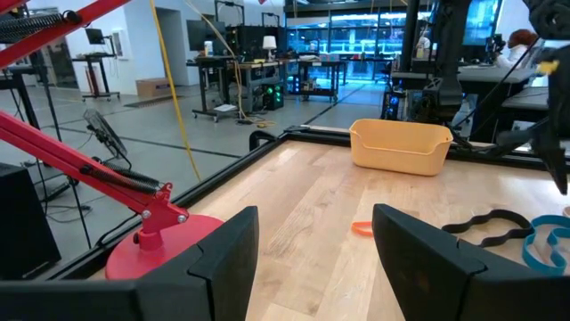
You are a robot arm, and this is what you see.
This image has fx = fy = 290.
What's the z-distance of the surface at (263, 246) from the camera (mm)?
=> ~377 millimeters
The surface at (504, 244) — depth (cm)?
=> ~37.8 centimeters
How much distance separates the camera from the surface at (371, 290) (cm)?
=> ~30.8 centimeters
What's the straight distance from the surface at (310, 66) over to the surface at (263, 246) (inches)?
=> ~190.8 inches
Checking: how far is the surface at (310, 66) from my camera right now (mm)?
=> ~4879 millimeters
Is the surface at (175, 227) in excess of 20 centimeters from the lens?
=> yep
